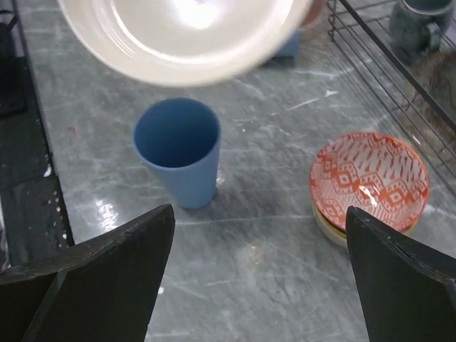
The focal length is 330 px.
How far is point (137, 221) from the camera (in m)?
0.12
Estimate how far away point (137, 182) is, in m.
0.43
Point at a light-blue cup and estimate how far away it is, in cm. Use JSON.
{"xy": [178, 132], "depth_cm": 37.0}
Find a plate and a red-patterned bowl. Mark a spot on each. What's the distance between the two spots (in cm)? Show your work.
Plate: at (167, 31), depth ≈ 24.9 cm
Red-patterned bowl: at (370, 171), depth ≈ 37.4 cm
Gap in the image plane ≈ 22.3 cm
Depth gap = 37.4 - 24.9 = 12.5 cm
Distance = √(gap in the image plane² + depth gap²) = √(22.3² + 12.5²) = 25.6 cm
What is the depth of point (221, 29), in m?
0.24
